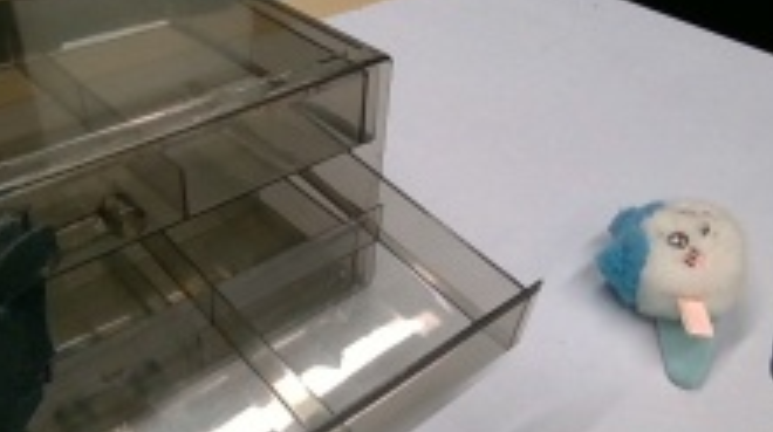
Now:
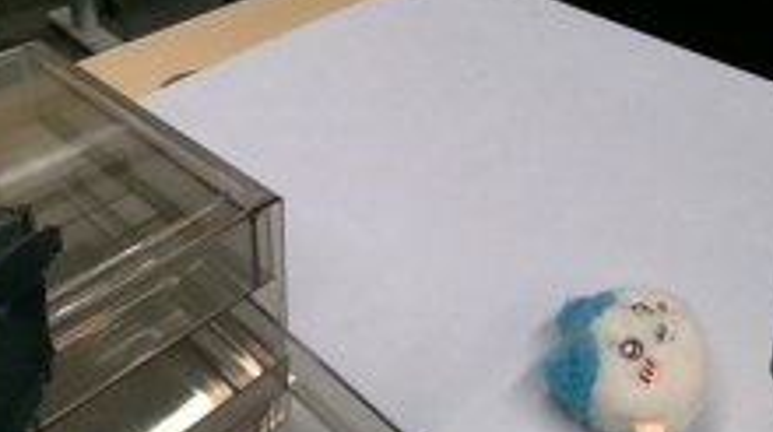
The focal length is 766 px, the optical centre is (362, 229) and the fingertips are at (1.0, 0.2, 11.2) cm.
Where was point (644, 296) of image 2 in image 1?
[691, 205]
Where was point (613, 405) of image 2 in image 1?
[659, 285]
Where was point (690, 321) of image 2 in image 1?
[731, 223]
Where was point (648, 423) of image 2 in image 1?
[691, 300]
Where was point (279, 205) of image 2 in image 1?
[387, 64]
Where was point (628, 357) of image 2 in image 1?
[674, 246]
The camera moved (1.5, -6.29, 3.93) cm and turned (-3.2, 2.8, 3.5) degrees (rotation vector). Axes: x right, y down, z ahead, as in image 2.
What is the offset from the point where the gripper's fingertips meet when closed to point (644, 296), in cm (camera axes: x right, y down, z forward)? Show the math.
Match in image 1: (691, 205)
Lens distortion: small
Without the rotation = (691, 205) rotated by (3.2, -2.8, -3.5) degrees = (645, 144)
Shift in y = 144 - 296 = -152 px
Pixels from centre = 144 - 229 = -85 px
Depth = (focal length × move down - pixels from centre × move ahead) / shift = (766 × (-6.29) - (-85) × 3.93) / (-152) = (-4818.14 - (-334.05)) / (-152) = -4484.09 / (-152) = 29.5 cm
Right of the camera = (x - centre x) × depth / focal length = (644 - 362) × 29.5 / 766 = 10.9 cm
Down from the camera = (y - centre y) × depth / focal length = (296 - 229) × 29.5 / 766 = 2.6 cm
Offset = (right, down, depth) - fingertips = (10.9, 2.6, 29.5) - (1.0, 0.2, 11.2) = (9.9, 2.4, 18.3) cm
Between the fingers? no
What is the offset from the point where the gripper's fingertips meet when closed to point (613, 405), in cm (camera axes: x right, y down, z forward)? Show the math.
Match in image 1: (659, 285)
Lens distortion: small
Without the rotation = (659, 285) rotated by (3.2, -2.8, -3.5) degrees = (618, 225)
Shift in y = 225 - 405 = -180 px
Pixels from centre = 225 - 229 = -4 px
Depth = (focal length × move down - pixels from centre × move ahead) / shift = (766 × (-6.29) - (-4) × 3.93) / (-180) = (-4818.14 - (-15.72)) / (-180) = -4802.42 / (-180) = 26.7 cm
Right of the camera = (x - centre x) × depth / focal length = (613 - 362) × 26.7 / 766 = 8.7 cm
Down from the camera = (y - centre y) × depth / focal length = (405 - 229) × 26.7 / 766 = 6.1 cm
Offset = (right, down, depth) - fingertips = (8.7, 6.1, 26.7) - (1.0, 0.2, 11.2) = (7.7, 5.9, 15.5) cm
Between the fingers? no
